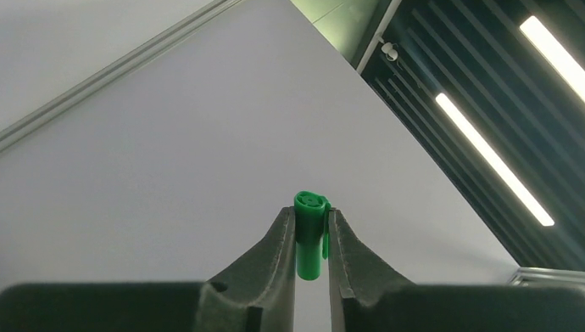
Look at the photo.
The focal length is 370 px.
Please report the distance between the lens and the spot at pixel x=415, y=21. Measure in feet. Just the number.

7.8

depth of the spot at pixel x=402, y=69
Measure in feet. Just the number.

9.0

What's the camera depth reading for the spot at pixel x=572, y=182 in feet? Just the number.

7.2

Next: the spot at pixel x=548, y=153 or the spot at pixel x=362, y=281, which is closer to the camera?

spot at pixel x=362, y=281

